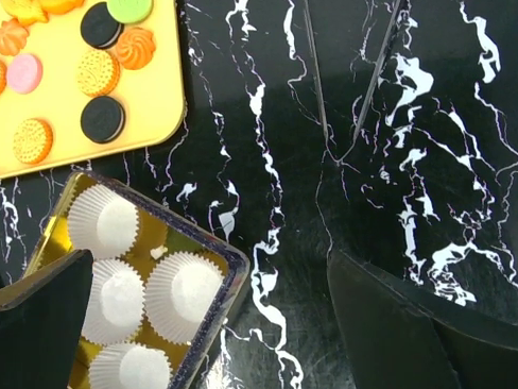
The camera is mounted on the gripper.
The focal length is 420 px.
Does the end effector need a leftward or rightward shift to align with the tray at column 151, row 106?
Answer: Left, that's it.
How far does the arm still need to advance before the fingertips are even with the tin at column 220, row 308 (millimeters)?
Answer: Around 63 mm forward.
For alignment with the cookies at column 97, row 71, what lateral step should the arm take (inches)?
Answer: From here, 4.4 in to the left.
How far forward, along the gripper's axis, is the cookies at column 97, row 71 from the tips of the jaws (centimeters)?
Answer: Roughly 28.7 cm ahead of the tips.
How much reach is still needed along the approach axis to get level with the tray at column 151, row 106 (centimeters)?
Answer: 25.0 cm from the fingertips.
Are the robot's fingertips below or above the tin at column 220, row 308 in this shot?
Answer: In the shot, the robot's fingertips are above the tin at column 220, row 308.
